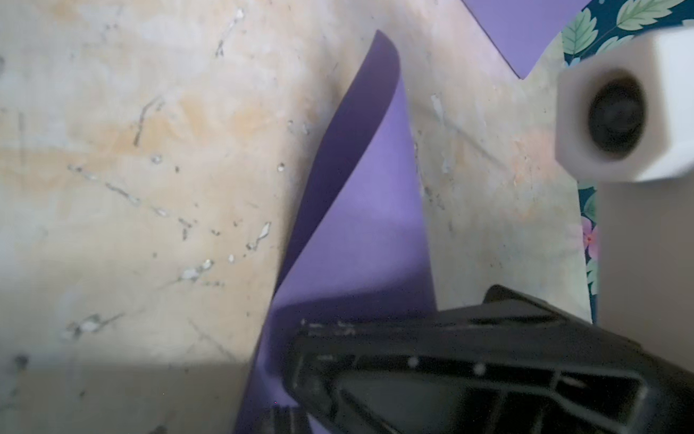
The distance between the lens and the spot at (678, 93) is 8.8 cm.
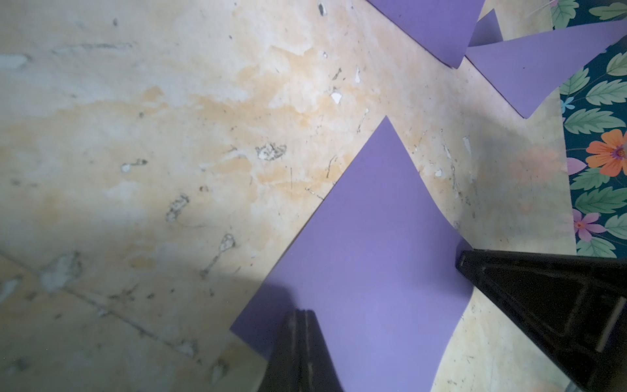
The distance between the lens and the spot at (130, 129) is 7.5 cm.
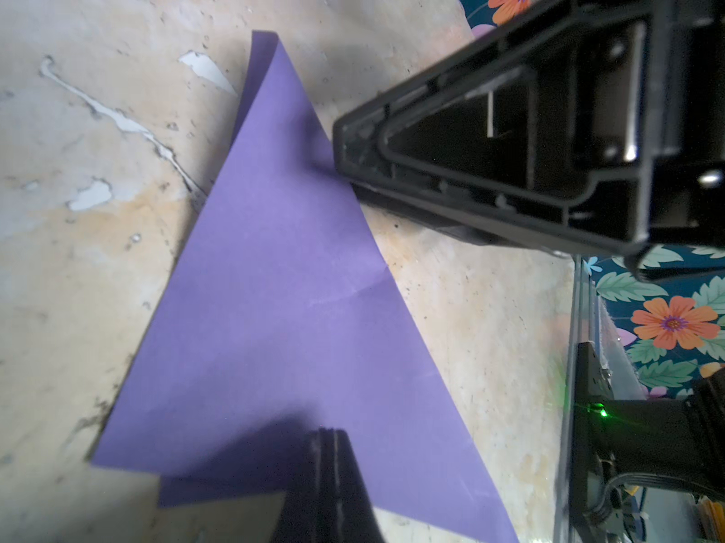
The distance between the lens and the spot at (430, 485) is 12.8 cm.
